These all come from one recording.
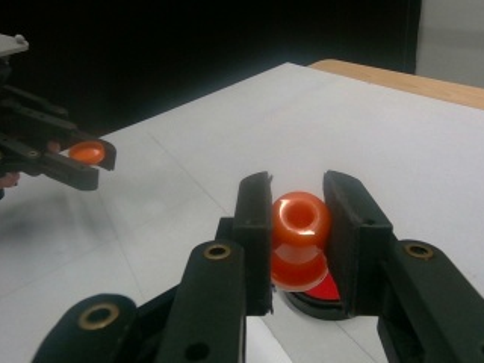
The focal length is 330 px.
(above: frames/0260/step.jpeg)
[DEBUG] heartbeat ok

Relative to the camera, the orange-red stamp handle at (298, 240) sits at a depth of 4 inches.
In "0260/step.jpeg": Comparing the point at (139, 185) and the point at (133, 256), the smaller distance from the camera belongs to the point at (133, 256).
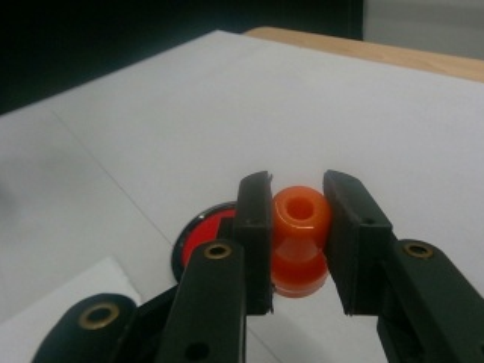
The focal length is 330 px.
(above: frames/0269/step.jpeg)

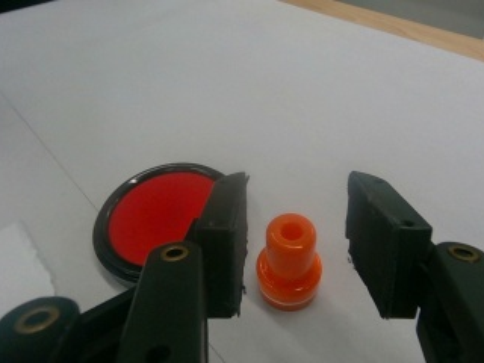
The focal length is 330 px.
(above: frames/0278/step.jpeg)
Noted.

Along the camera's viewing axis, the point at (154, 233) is 6 inches out.
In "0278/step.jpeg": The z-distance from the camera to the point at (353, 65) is 10 inches.
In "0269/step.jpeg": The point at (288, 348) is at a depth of 6 inches.
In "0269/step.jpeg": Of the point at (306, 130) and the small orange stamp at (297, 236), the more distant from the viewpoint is the point at (306, 130).
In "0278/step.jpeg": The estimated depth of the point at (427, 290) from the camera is 3 inches.
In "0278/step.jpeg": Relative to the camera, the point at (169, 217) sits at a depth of 6 inches.
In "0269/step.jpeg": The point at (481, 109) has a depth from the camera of 10 inches.
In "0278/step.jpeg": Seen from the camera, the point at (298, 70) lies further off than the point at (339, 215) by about 4 inches.
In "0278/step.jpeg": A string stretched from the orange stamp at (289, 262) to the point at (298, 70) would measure 8 inches.
